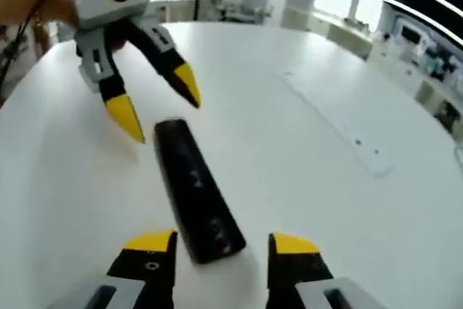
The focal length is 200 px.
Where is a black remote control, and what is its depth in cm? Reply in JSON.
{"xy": [213, 237], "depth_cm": 13.4}
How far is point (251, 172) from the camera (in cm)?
19.8
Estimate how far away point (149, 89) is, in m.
0.293
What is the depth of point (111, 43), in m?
0.199
